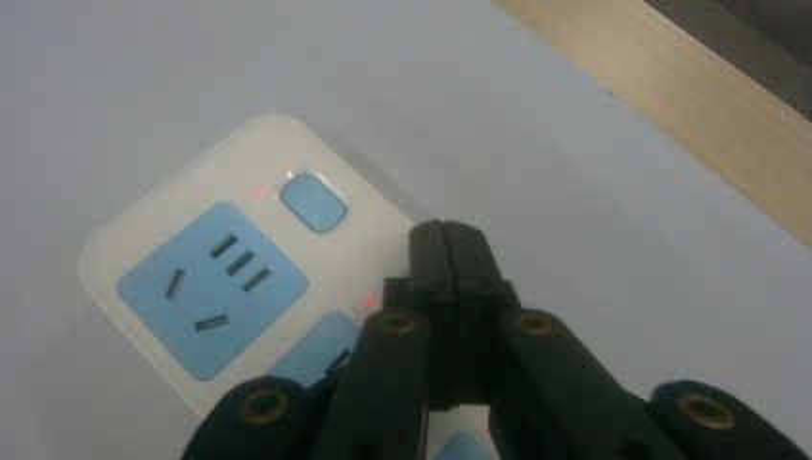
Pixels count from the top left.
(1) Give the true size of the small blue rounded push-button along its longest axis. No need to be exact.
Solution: 2 cm.
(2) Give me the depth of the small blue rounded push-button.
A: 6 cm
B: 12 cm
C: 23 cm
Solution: B
